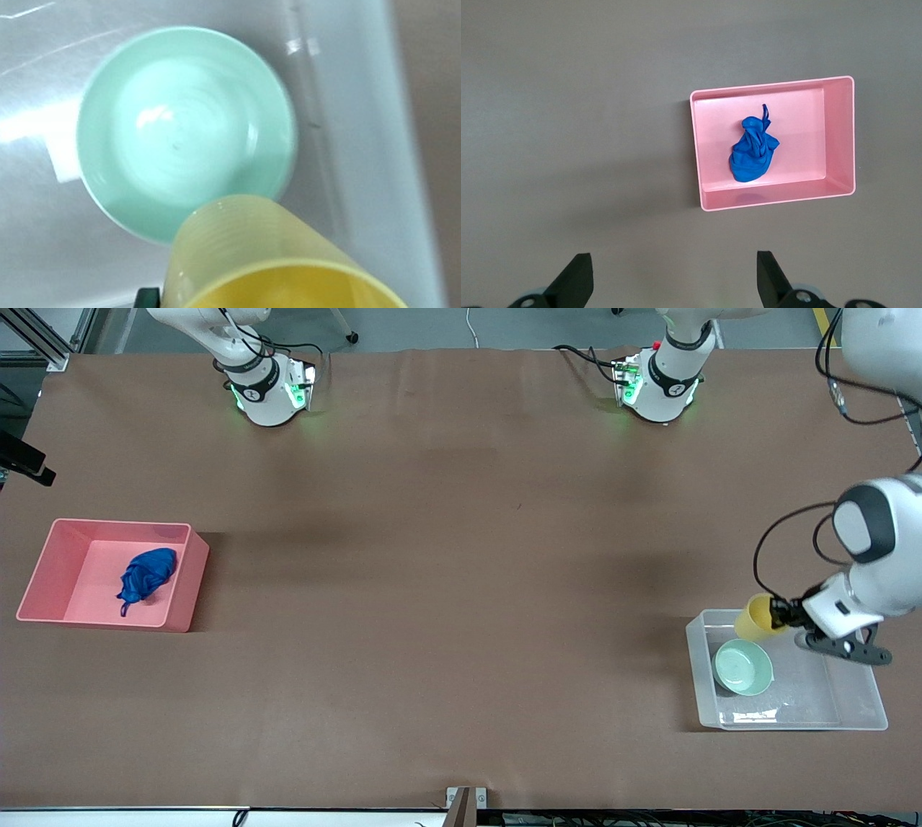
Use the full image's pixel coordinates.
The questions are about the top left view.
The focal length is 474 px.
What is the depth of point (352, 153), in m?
0.281
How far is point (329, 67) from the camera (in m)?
0.279
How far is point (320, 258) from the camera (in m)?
0.135
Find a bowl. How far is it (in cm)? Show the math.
Pixel: (186, 132)
Opposite edges: (80, 170), (283, 87)
Apparent size = sqrt((283 - 80)^2 + (170 - 87)^2) = 219 px
Real size: about 13.9 cm
Depth = focal length * real size / apparent size = 474 * 13.9 / 219 = 30.1 cm
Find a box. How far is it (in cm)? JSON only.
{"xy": [383, 102], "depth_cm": 21.2}
